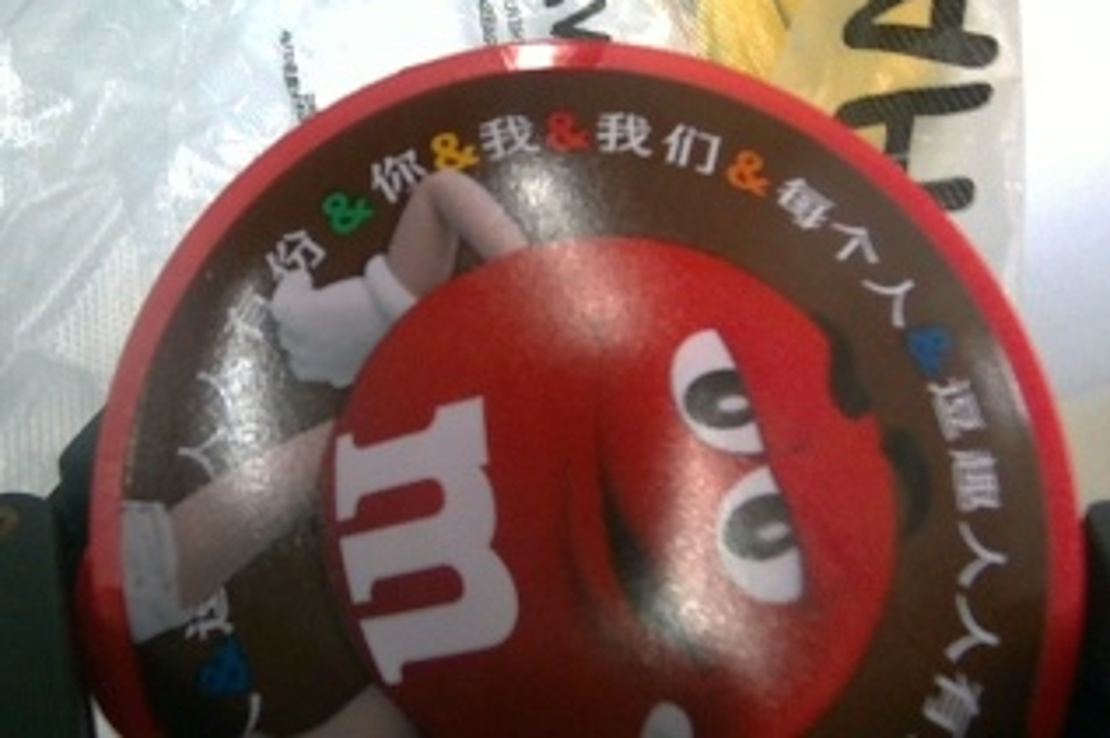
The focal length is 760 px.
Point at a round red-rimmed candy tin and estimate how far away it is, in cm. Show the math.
Pixel: (586, 452)
Endpoints: (115, 386), (1046, 392)
Apparent size = sqrt((1046 - 115)**2 + (392 - 386)**2) = 931 px
True size ~ 5.7 cm
Distance = focal length * true size / apparent size = 760 * 5.7 / 931 = 4.7 cm
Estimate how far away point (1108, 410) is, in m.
0.116
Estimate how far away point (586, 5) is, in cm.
18.1
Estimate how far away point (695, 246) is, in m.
0.046
